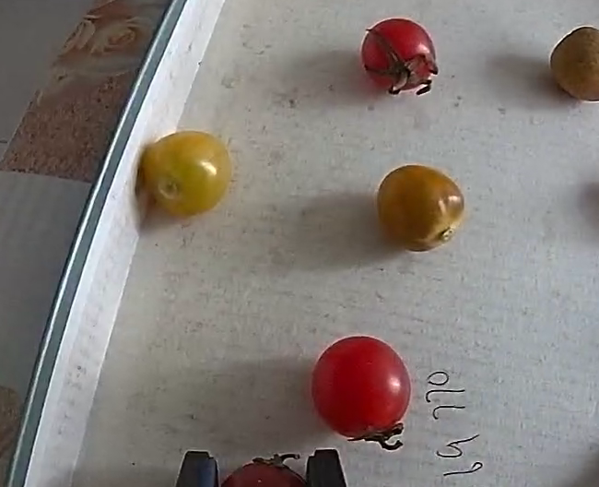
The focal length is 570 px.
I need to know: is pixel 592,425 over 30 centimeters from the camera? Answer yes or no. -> No.
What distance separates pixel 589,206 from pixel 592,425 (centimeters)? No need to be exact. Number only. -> 7
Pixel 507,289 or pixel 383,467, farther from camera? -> pixel 507,289
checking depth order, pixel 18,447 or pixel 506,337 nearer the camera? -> pixel 18,447
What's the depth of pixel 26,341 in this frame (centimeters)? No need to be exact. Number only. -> 14
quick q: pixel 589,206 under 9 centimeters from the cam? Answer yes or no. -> No.
